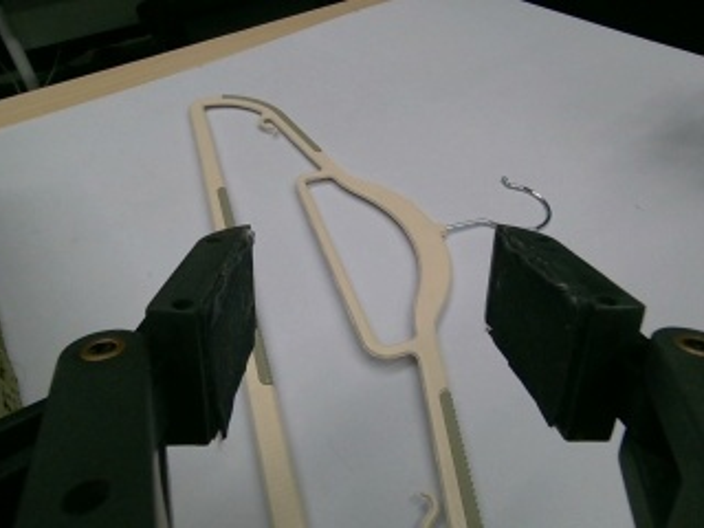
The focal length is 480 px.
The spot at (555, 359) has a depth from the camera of 0.08 m.
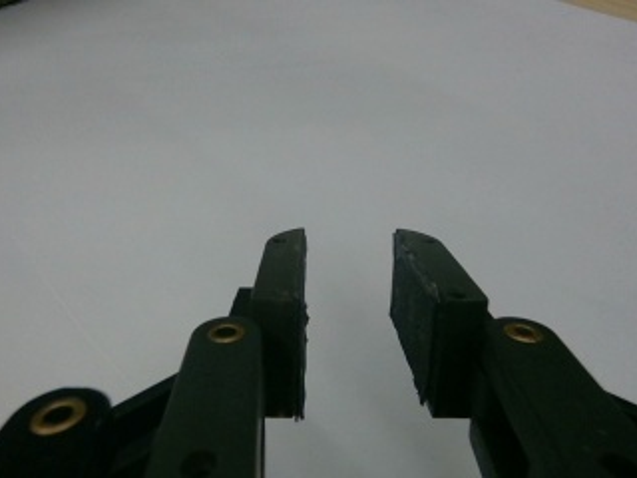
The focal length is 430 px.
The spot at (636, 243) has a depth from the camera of 0.19 m.
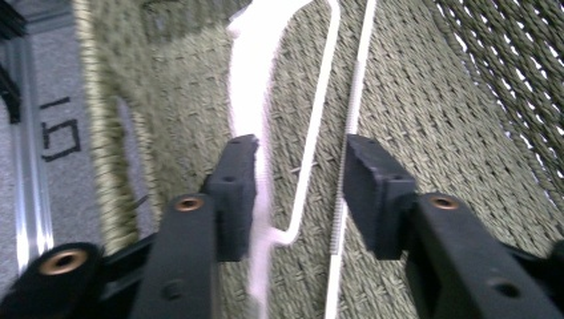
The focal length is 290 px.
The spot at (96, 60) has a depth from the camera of 0.11 m.
